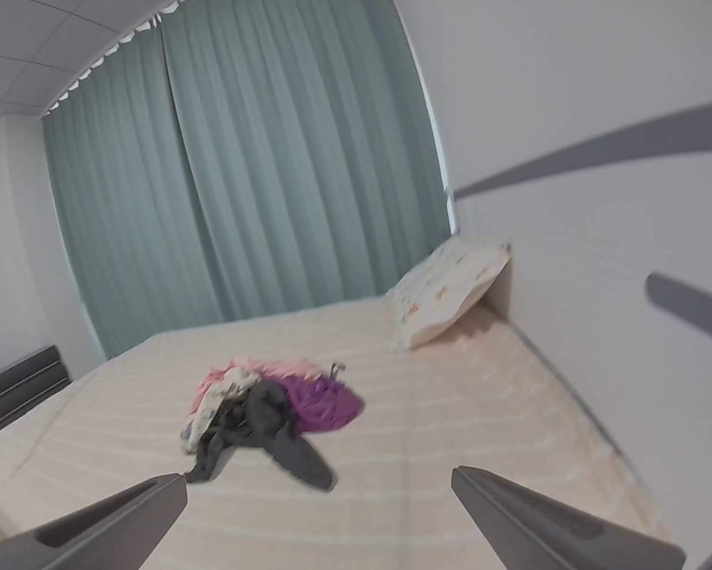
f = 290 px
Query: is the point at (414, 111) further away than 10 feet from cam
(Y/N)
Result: N
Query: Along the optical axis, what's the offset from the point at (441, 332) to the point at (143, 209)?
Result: ~3.5 feet
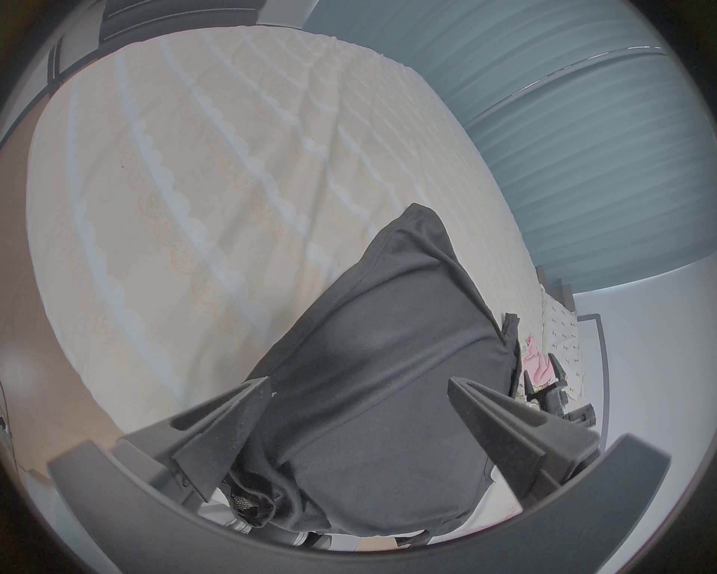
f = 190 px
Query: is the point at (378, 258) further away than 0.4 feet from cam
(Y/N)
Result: Y
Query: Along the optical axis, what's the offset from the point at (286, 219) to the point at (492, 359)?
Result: ~0.6 feet
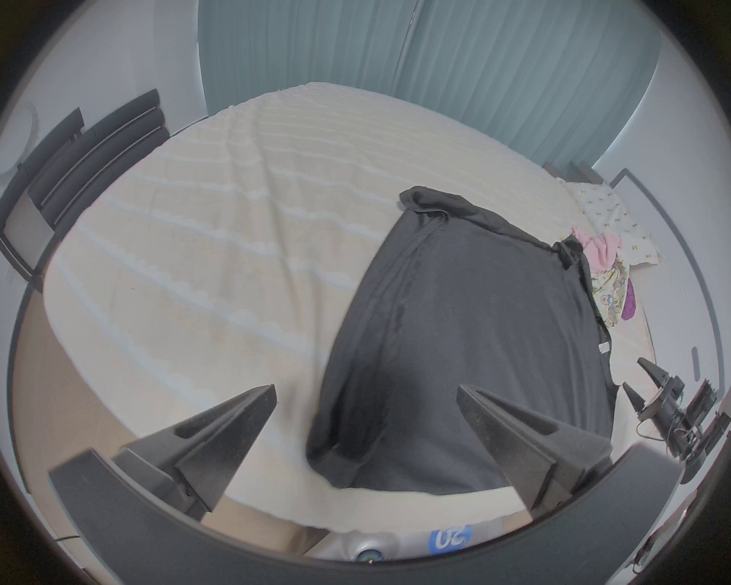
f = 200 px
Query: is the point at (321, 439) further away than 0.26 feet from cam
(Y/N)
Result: Y
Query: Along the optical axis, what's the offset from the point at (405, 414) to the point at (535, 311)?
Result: ~0.3 feet
